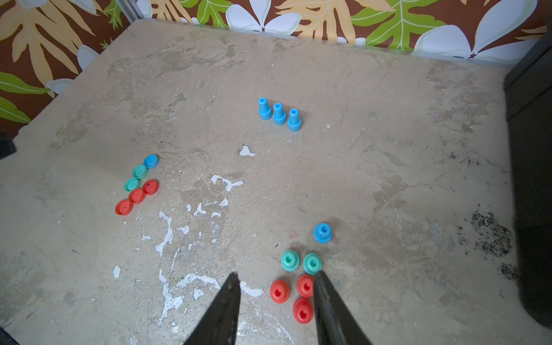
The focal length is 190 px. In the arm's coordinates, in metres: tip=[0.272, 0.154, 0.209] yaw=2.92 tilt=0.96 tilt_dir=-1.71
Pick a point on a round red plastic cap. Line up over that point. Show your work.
Round red plastic cap: at (303, 310)
Where the gripper would land: (292, 283)
Error right in the picture ~ 0.014 m
Error up in the picture ~ -0.027 m
Picture right, in the arm's axes = (cos(yaw), sin(yaw)) = (cos(2.92), sin(2.92)) = (-0.976, 0.220)
Picture up, in the arm's axes = (-sin(yaw), cos(yaw)) = (-0.220, -0.976)
Move = error right * picture right + error up * picture up = 0.014 * (-0.976, 0.220) + (-0.027) * (-0.220, -0.976) = (-0.008, 0.029) m
New position = tip + move = (0.272, 0.154) + (-0.008, 0.029) = (0.264, 0.183) m
Length of the move = sqrt((-0.008)**2 + 0.029**2) = 0.030 m
Lined up already (within 0.02 m)? 0.030 >= 0.02, so no
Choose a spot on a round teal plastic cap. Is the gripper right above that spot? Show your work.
Round teal plastic cap: at (290, 258)
Where the gripper would land: (292, 283)
Error right in the picture ~ -0.001 m
Error up in the picture ~ 0.027 m
Picture right, in the arm's axes = (cos(yaw), sin(yaw)) = (cos(2.92), sin(2.92)) = (-0.976, 0.220)
Picture up, in the arm's axes = (-sin(yaw), cos(yaw)) = (-0.220, -0.976)
Move = error right * picture right + error up * picture up = -0.001 * (-0.976, 0.220) + 0.027 * (-0.220, -0.976) = (-0.005, -0.027) m
New position = tip + move = (0.272, 0.154) + (-0.005, -0.027) = (0.267, 0.127) m
Length of the move = sqrt((-0.005)**2 + (-0.027)**2) = 0.027 m
Lined up (within 0.02 m)? 0.027 >= 0.02, so no
